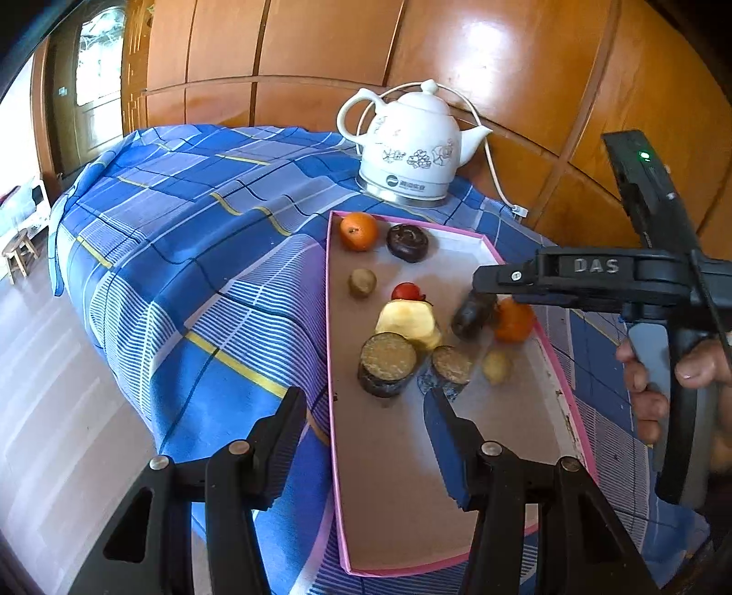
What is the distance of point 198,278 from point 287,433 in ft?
0.58

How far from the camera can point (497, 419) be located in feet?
0.61

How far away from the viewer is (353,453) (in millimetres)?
154

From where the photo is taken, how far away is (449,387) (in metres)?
0.17

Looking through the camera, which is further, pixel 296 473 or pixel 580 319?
pixel 580 319

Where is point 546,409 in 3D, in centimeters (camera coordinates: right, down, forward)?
(15.7, 7.8, 19.6)

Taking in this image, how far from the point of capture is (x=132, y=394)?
17.7 cm

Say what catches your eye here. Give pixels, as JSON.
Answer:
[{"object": "glass pane", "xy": [99, 55]}, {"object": "floor", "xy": [55, 412]}, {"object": "small wooden stool", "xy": [14, 252]}]

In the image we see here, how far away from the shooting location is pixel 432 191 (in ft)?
1.25

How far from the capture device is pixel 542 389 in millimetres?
207

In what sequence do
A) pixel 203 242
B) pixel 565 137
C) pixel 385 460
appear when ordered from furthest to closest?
pixel 565 137 > pixel 203 242 > pixel 385 460

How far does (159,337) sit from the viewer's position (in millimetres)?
164

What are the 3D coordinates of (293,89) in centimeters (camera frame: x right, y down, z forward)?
(-17.5, -57.0, 50.8)

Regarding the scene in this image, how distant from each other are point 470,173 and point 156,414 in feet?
2.03

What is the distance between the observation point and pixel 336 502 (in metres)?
0.11

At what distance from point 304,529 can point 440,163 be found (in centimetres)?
42.2

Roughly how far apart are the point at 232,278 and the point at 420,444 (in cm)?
20.3

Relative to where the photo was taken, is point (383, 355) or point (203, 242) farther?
point (203, 242)
